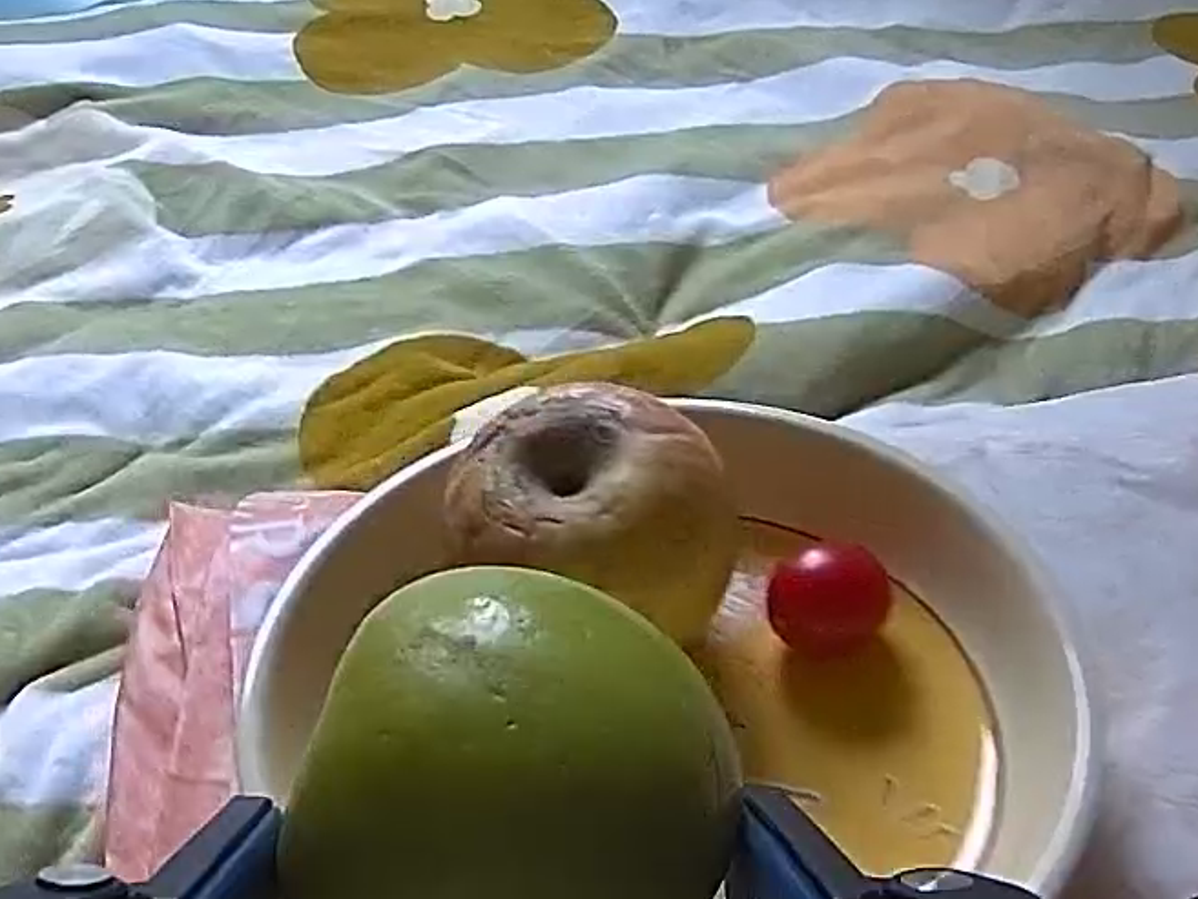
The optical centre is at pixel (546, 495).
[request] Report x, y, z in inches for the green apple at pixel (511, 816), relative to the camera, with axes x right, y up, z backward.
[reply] (0.0, -1.1, -4.9)
